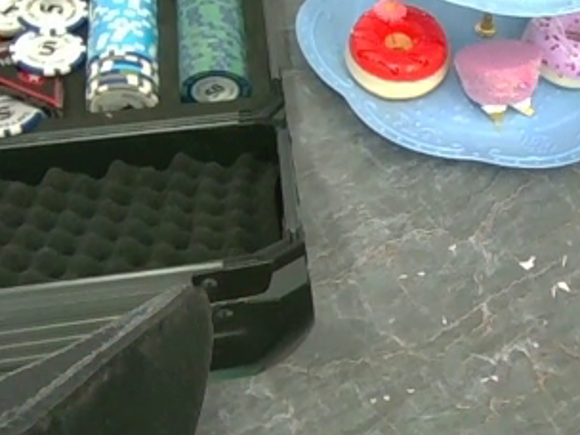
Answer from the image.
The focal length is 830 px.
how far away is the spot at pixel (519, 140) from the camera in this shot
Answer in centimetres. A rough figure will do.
51

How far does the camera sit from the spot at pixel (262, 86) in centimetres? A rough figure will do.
50

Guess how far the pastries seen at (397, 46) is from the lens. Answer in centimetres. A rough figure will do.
53

